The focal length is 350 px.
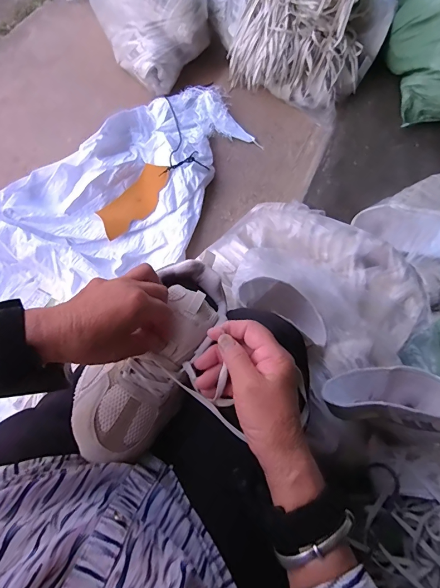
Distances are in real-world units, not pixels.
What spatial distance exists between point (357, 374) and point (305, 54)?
2.853ft

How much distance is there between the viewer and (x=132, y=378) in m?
0.374

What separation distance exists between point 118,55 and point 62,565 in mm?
1274

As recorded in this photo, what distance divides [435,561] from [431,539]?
24 millimetres

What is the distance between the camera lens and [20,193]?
89.6 centimetres

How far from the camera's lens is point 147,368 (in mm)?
374

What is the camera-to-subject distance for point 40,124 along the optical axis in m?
0.988

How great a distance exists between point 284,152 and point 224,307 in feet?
2.425

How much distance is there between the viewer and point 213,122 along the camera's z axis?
0.994 meters

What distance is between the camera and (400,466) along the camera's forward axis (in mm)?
586

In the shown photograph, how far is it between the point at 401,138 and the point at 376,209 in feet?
1.133

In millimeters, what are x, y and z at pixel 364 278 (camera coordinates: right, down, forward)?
(269, -33, 680)

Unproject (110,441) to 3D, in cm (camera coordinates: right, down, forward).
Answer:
(-10.8, 14.0, 35.7)

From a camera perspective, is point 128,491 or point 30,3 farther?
point 30,3

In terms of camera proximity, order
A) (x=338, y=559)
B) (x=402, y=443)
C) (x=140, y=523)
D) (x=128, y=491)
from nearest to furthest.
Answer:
(x=338, y=559)
(x=140, y=523)
(x=128, y=491)
(x=402, y=443)

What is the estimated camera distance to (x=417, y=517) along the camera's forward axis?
570 millimetres

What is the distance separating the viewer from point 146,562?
278 mm

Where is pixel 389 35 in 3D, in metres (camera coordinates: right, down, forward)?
(0.504, -0.773, 1.003)

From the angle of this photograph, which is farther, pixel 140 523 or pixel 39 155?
pixel 39 155

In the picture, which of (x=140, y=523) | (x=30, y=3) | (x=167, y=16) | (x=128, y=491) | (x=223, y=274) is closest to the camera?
(x=140, y=523)

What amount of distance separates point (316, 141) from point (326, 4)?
0.354 metres

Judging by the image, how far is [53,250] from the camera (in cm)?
80.6

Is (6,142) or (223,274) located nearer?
(223,274)
